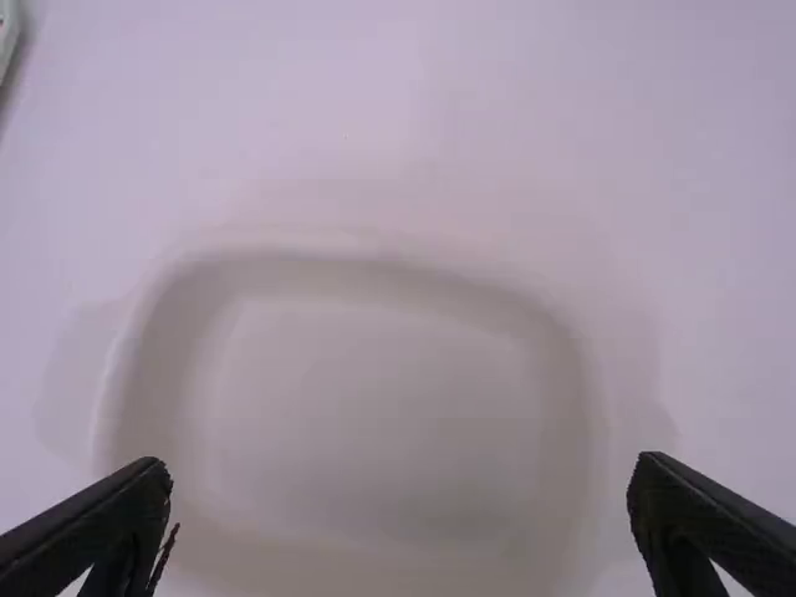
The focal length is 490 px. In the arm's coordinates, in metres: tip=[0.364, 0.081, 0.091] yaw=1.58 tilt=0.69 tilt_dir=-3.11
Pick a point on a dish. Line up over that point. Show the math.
Dish: at (372, 387)
Spot straight below the gripper: (409, 450)
Error right in the image ~ -0.016 m
Error up in the image ~ 0.027 m
Image right, in the arm's axes = (cos(yaw), sin(yaw)) = (cos(1.58), sin(1.58)) = (-0.009, 1.000)
Image up, in the arm's axes = (-sin(yaw), cos(yaw)) = (-1.000, -0.009)
Move = error right * image right + error up * image up = -0.016 * (-0.009, 1.000) + 0.027 * (-1.000, -0.009) = (-0.027, -0.016) m
New position = tip + move = (0.364, 0.081) + (-0.027, -0.016) = (0.337, 0.065) m
Length of the move = sqrt((-0.027)**2 + (-0.016)**2) = 0.031 m
Already lined up (within 0.02 m)? 0.031 >= 0.02, so no
